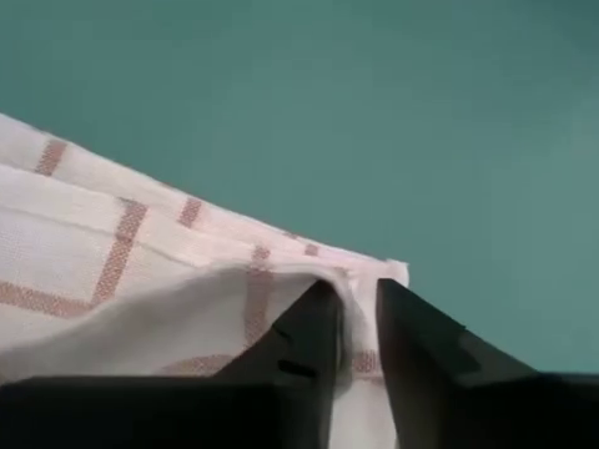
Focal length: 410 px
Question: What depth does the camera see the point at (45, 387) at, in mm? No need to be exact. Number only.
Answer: 37

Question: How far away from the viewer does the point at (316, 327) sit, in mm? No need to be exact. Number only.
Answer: 75

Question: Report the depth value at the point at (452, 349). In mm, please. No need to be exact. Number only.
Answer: 65

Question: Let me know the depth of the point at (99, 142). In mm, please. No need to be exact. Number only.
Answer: 180

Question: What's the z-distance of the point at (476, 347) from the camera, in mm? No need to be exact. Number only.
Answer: 66

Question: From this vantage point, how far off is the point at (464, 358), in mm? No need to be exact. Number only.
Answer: 63

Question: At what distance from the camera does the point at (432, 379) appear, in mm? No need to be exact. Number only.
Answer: 64

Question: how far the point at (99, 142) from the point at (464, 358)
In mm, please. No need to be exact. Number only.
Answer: 172

